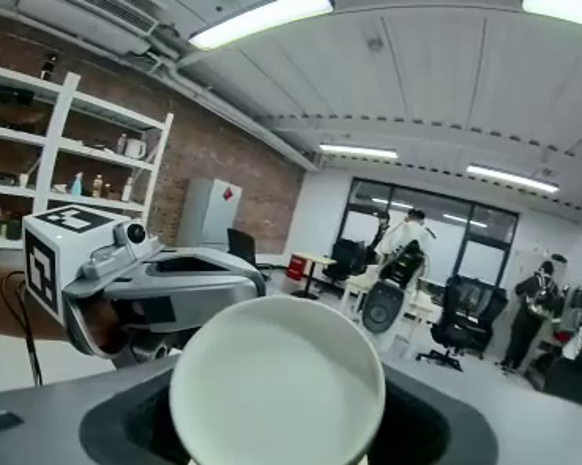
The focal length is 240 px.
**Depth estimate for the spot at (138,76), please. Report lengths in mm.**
2275 mm.

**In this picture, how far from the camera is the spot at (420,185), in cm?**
456.4 cm.

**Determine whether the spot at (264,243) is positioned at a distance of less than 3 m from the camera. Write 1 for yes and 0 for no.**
0

